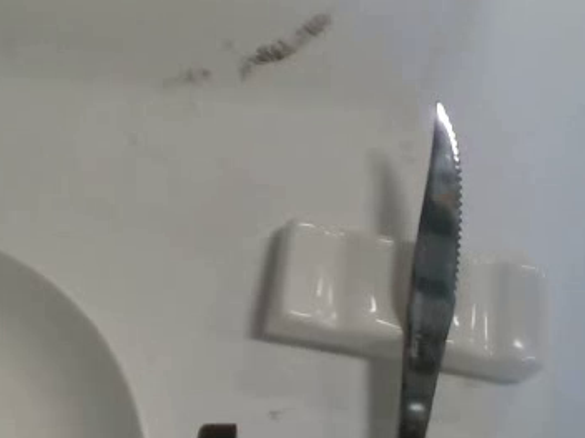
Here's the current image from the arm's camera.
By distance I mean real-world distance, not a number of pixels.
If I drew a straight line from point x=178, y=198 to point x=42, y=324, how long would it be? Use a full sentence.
The distance from point x=178, y=198 to point x=42, y=324 is 7 cm.

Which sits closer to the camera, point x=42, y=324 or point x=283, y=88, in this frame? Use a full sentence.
Checking point x=42, y=324 against point x=283, y=88, the one with less depth is point x=42, y=324.

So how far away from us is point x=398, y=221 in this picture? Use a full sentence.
Measured from the camera, point x=398, y=221 is 39 cm away.

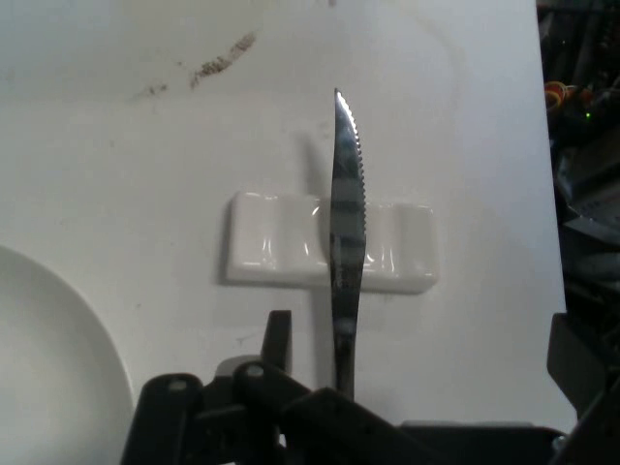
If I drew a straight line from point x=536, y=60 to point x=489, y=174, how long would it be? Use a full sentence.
The distance from point x=536, y=60 to point x=489, y=174 is 8 cm.

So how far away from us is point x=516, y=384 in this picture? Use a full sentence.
Measured from the camera, point x=516, y=384 is 30 cm away.

